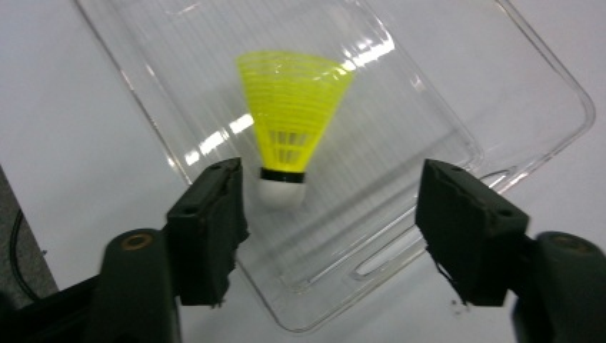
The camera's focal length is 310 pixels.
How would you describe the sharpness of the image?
Somewhat blurry and soft
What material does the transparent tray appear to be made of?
The tray appears to be made of clear plastic.
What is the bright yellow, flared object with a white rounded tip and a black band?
A shuttlecock
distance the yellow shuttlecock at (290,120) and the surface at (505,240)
distance from the yellow shuttlecock at (290,120) to the surface at (505,240) is roughly 4.8 inches
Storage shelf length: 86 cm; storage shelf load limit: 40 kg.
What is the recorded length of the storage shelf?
The recorded length of the storage shelf is 86 cm.
